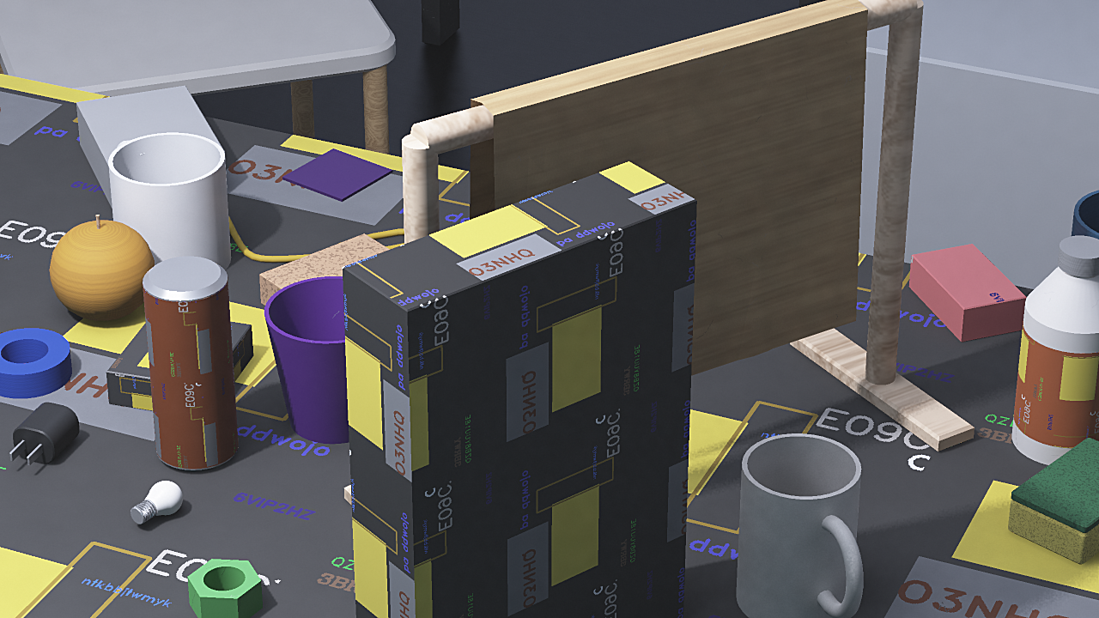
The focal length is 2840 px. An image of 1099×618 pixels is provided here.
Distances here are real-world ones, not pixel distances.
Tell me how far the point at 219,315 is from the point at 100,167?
41.3cm

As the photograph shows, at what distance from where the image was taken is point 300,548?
1.752 metres

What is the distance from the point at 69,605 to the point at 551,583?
0.309 meters

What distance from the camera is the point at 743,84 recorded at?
1.700 meters

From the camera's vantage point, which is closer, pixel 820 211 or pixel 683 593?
pixel 683 593

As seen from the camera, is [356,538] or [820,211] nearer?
[356,538]

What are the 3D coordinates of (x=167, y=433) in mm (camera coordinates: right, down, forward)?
(-244, 79, 1810)

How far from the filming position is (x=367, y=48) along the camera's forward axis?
3.233m

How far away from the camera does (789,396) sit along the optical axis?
1.904 meters

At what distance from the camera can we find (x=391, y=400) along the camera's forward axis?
1477 millimetres

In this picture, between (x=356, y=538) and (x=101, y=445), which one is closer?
(x=356, y=538)

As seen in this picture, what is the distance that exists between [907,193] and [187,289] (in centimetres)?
46.4

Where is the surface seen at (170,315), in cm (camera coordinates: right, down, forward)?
(-23.5, 0.4, 176.1)

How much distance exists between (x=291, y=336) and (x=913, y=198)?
1498 mm

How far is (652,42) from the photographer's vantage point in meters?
4.328

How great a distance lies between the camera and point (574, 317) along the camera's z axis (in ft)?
4.966

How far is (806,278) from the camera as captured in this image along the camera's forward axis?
179.5 centimetres

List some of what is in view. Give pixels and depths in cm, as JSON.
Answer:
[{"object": "charger", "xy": [45, 433], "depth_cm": 181.8}]
